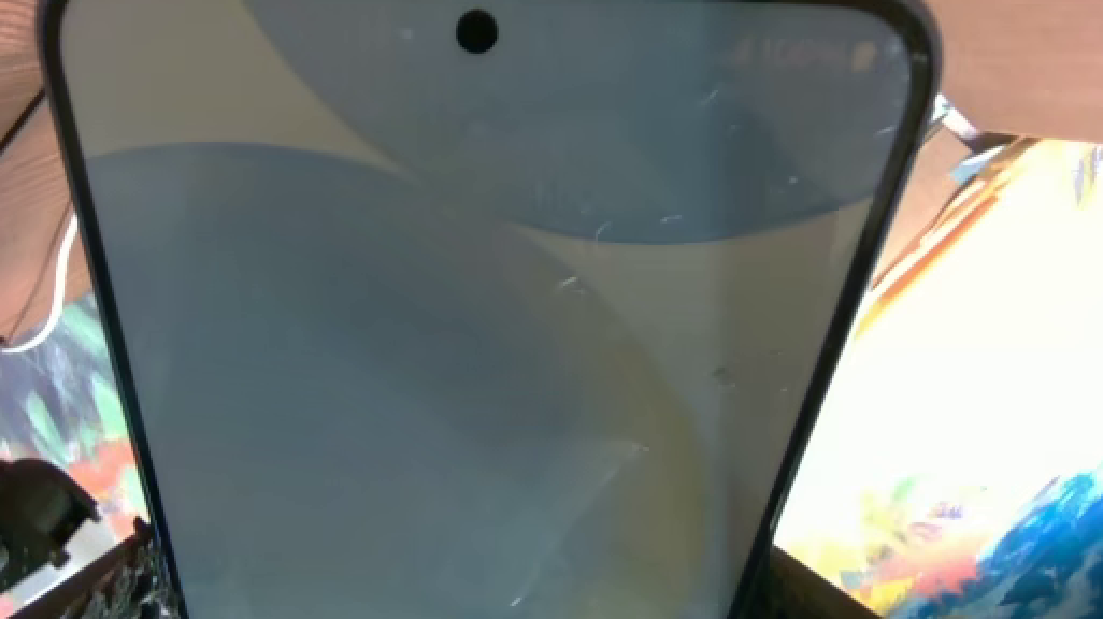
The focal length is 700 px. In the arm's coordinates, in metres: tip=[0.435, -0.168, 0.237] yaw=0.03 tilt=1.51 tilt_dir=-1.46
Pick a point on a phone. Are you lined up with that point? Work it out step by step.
Phone: at (482, 323)
Spot straight below the gripper: (455, 571)
Gap right in the image ≈ 0.033 m
Gap up in the image ≈ 0.007 m
Image right, in the arm's axes = (cos(yaw), sin(yaw)) = (cos(0.03), sin(0.03)) = (1.000, 0.030)
Image up, in the arm's axes = (-sin(yaw), cos(yaw)) = (-0.030, 1.000)
Move = gap right × image right + gap up × image up = 0.033 × (1.000, 0.030) + 0.007 × (-0.030, 1.000) = (0.033, 0.008) m
Target = tip + move = (0.435, -0.168) + (0.033, 0.008) = (0.468, -0.160) m
Distance to move = √(0.033² + 0.008²) = 0.034 m
Lined up (within 0.02 m)? 0.034 ≥ 0.02, so no
